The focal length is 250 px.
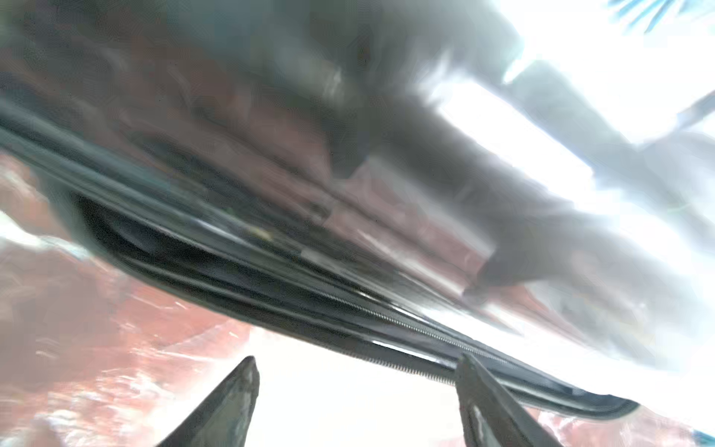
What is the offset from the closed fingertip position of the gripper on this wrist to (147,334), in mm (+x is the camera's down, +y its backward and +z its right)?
(28, -90, -155)

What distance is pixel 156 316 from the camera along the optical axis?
0.19m

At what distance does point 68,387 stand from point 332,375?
18.3cm

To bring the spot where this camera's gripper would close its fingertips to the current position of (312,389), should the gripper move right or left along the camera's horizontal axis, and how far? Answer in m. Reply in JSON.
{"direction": "left", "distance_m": 0.039}

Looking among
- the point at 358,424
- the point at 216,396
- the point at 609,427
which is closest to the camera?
the point at 216,396

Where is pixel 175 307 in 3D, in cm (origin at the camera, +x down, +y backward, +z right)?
(6.2, -19.4, -14.0)

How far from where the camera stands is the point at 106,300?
0.18 metres

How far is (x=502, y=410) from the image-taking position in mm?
67

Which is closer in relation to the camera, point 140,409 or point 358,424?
point 140,409

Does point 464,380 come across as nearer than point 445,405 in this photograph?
Yes

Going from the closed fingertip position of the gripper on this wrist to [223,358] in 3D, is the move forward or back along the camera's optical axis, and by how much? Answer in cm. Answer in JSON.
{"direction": "forward", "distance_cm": 10.4}

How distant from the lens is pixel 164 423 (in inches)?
7.10

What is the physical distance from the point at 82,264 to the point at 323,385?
0.20 meters

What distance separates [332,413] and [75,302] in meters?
0.21

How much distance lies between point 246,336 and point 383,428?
15.2 cm

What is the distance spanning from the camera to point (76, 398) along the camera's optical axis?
0.546 feet

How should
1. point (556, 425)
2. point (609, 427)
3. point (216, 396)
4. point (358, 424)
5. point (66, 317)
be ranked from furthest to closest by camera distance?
point (609, 427), point (556, 425), point (358, 424), point (66, 317), point (216, 396)

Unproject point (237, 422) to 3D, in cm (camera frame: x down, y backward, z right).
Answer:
(6.0, -8.0, -3.8)

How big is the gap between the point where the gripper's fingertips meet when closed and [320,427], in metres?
0.17

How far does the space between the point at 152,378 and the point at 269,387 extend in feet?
0.27

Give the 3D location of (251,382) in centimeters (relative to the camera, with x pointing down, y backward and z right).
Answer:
(5.3, -8.9, -3.7)

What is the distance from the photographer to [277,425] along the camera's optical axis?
0.673ft

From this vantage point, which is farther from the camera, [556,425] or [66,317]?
[556,425]

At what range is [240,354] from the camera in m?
0.20

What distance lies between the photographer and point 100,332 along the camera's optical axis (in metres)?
0.18

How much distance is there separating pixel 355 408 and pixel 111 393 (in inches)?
7.25

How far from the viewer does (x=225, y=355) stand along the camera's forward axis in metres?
0.20
